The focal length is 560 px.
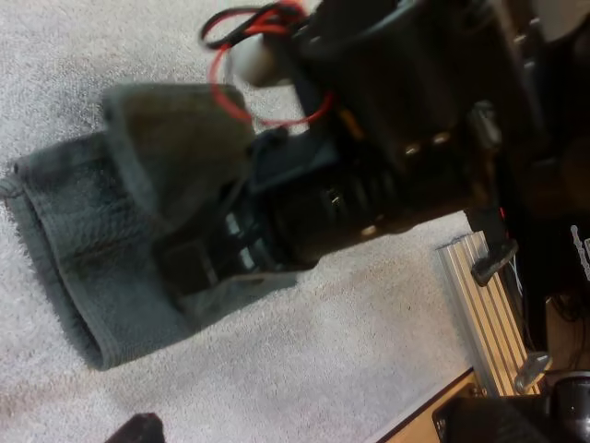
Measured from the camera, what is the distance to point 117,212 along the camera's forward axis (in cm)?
33.6

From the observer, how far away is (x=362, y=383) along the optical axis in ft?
1.516

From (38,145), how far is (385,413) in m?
0.334

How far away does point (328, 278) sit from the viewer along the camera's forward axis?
0.462 meters

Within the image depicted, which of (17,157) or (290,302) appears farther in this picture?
(290,302)

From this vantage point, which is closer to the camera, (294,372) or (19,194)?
(19,194)

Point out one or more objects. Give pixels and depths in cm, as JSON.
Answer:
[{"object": "folded towel", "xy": [74, 250], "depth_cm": 31.4}]

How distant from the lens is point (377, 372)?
478 mm

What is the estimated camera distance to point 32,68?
1.040ft

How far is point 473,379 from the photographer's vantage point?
0.573 meters

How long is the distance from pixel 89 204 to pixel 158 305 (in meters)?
0.071

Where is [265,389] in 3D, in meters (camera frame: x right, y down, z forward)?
(-0.029, 0.110, 0.391)

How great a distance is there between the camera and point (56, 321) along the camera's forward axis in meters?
0.303

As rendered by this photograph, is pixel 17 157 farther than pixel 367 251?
No

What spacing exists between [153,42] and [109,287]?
0.551 feet

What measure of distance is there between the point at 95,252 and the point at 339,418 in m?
0.227

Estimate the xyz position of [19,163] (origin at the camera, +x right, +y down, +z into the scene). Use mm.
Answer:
(-154, -36, 304)

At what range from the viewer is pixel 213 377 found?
1.194 ft
